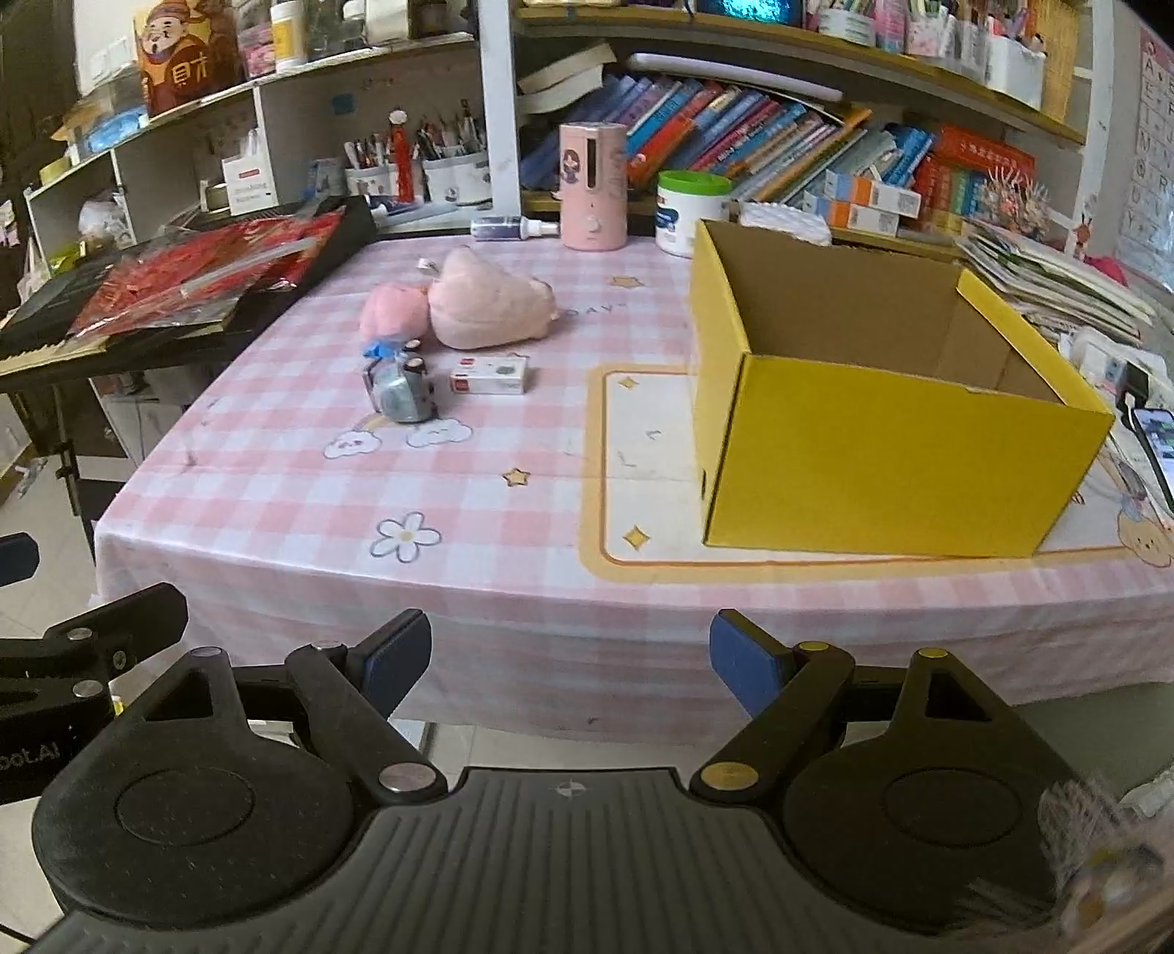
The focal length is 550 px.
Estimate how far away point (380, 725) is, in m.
0.065
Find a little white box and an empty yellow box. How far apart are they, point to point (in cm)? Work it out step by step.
Little white box: at (490, 375), depth: about 39.6 cm
Empty yellow box: at (874, 456), depth: about 23.3 cm
Offset in the image plane: about 21.4 cm
Depth offset = 39.6 - 23.3 = 16.3 cm
Total distance = sqrt(offset in the image plane^2 + depth offset^2) = sqrt(21.4^2 + 16.3^2) = 26.9 cm
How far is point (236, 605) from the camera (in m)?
0.315
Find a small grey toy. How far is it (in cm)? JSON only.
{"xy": [402, 393], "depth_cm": 35.5}
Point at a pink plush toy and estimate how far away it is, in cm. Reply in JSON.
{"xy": [489, 305], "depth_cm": 41.3}
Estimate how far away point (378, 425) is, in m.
0.380
